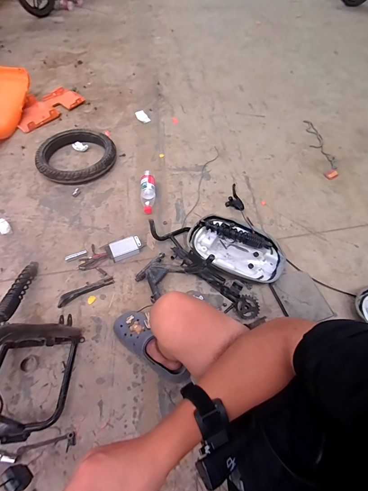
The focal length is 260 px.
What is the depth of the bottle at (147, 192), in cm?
113.4
